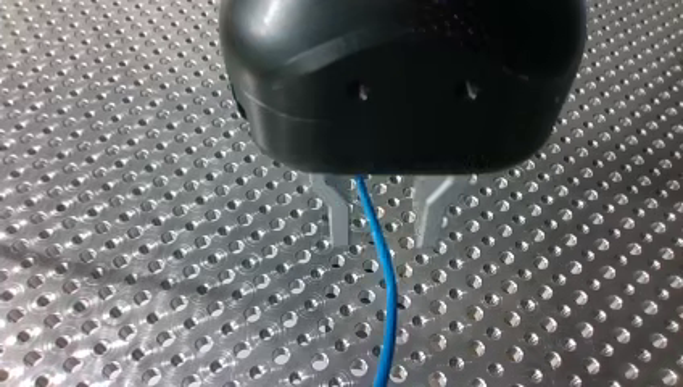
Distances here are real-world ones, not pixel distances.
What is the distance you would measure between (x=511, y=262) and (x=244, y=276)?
6.29 inches

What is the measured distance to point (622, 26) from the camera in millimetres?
466

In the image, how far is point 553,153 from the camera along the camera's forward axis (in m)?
0.35

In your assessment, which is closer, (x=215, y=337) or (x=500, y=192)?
(x=215, y=337)

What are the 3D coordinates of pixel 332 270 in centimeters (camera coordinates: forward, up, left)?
(28.4, -3.8, 0.8)

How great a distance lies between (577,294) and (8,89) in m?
0.41

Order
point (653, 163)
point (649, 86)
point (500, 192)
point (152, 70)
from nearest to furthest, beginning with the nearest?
point (500, 192)
point (653, 163)
point (152, 70)
point (649, 86)

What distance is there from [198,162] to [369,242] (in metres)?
0.13

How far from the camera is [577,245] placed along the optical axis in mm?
306

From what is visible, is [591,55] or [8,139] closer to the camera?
[8,139]

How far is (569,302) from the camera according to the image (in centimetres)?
28.1

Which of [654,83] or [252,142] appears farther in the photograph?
[654,83]

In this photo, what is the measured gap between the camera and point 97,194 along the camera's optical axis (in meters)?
0.31

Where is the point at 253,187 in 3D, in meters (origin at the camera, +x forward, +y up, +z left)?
(0.318, 0.011, 0.060)

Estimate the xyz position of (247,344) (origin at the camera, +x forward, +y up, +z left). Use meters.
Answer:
(0.255, -0.073, 0.051)

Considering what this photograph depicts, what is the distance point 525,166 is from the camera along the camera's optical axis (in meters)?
0.35

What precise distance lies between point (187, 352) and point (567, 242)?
0.23 m

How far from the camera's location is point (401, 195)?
1.054 ft

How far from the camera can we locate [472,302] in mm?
277

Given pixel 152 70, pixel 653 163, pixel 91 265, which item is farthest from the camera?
pixel 152 70

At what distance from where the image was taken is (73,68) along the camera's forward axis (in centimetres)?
38.0

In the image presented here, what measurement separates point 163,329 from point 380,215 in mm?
144

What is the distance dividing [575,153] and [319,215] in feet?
0.64
